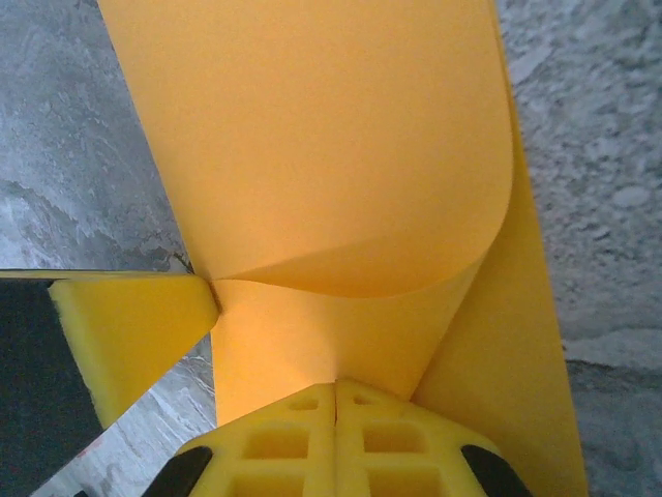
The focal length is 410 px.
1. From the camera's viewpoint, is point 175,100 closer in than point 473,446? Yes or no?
no
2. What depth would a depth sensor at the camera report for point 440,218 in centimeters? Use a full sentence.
Along the camera's viewing axis, point 440,218 is 6.4 cm out.
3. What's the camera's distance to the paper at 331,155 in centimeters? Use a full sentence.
The estimated depth of the paper at 331,155 from the camera is 7.5 cm.
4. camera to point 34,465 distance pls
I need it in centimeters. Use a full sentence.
Measured from the camera, point 34,465 is 8.2 cm away.
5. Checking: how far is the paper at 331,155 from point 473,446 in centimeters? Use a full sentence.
The paper at 331,155 and point 473,446 are 5.4 cm apart.
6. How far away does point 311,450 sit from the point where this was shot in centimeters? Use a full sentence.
Point 311,450 appears at a camera distance of 6.3 cm.
